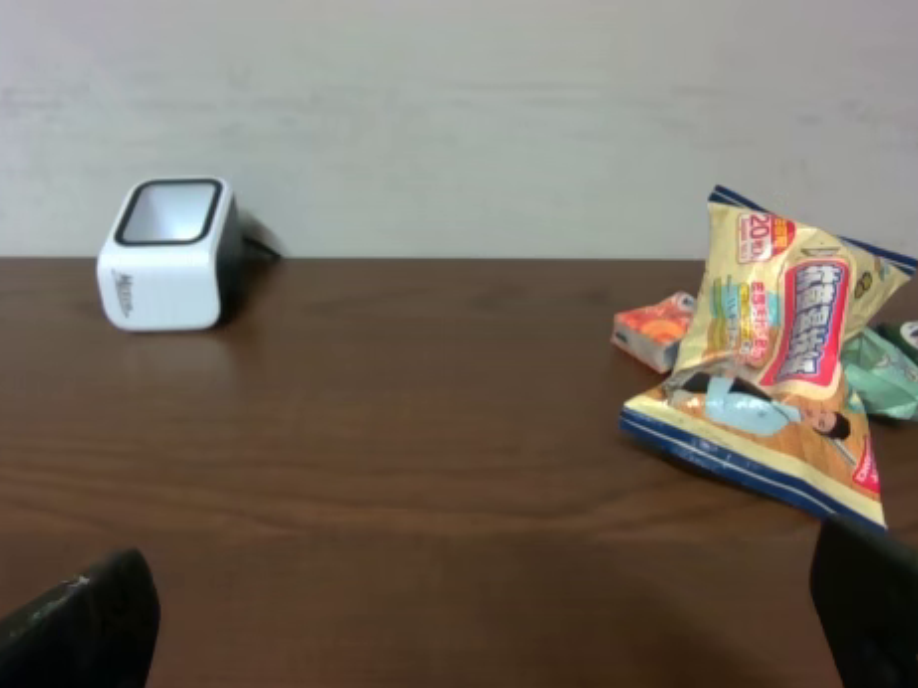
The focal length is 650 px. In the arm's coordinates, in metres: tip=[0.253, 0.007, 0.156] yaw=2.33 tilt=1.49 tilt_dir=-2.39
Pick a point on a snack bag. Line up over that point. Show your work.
Snack bag: at (756, 410)
Going straight down, the gripper lands: below the picture
Offset right in the picture ≈ 0.147 m
Offset up in the picture ≈ 0.204 m
Picture right, in the arm's axes = (cos(yaw), sin(yaw)) = (cos(2.33), sin(2.33)) = (-0.688, 0.725)
Picture up, in the arm's axes = (-sin(yaw), cos(yaw)) = (-0.725, -0.688)
Move = offset right * picture right + offset up * picture up = 0.147 * (-0.688, 0.725) + 0.204 * (-0.725, -0.688) = (-0.249, -0.034) m
Goal = tip + move = (0.253, 0.007) + (-0.249, -0.034) = (0.004, -0.027) m
Distance to move = sqrt((-0.249)^2 + (-0.034)^2) = 0.251 m
Lined up to begin with (within 0.02 m)? 0.251 >= 0.02, so no
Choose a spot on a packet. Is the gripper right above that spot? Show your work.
Packet: at (893, 386)
Going straight down, the gripper lands: below the picture
Offset right in the picture ≈ 0.252 m
Offset up in the picture ≈ 0.256 m
Picture right, in the arm's axes = (cos(yaw), sin(yaw)) = (cos(2.33), sin(2.33)) = (-0.688, 0.725)
Picture up, in the arm's axes = (-sin(yaw), cos(yaw)) = (-0.725, -0.688)
Move = offset right * picture right + offset up * picture up = 0.252 * (-0.688, 0.725) + 0.256 * (-0.725, -0.688) = (-0.359, 0.007) m
Goal = tip + move = (0.253, 0.007) + (-0.359, 0.007) = (-0.106, 0.014) m
Distance to move = sqrt((-0.359)^2 + 0.007^2) = 0.359 m
Lined up (within 0.02 m)? 0.359 >= 0.02, so no
